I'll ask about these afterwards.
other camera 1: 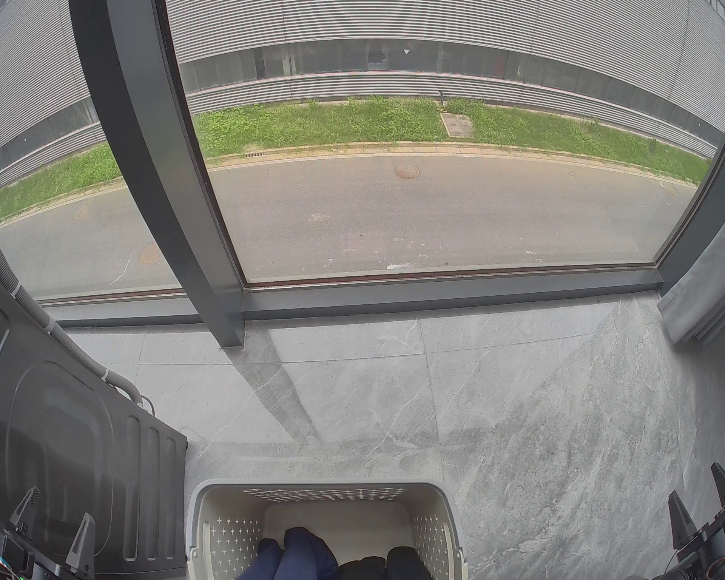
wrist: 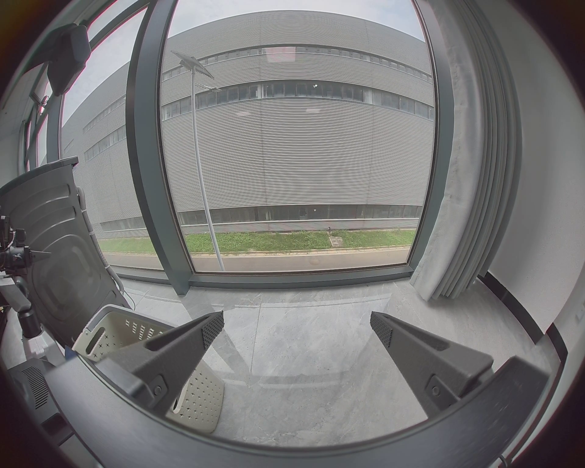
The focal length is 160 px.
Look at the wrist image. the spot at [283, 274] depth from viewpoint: 90.8 cm.
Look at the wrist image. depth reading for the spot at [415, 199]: 74.9 cm.
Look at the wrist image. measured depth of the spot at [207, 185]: 68.7 cm.
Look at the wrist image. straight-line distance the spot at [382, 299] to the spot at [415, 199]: 58.4 cm.
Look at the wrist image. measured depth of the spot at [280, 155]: 64.6 cm.
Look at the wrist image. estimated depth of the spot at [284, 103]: 54.6 cm.
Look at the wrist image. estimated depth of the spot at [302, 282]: 85.8 cm.
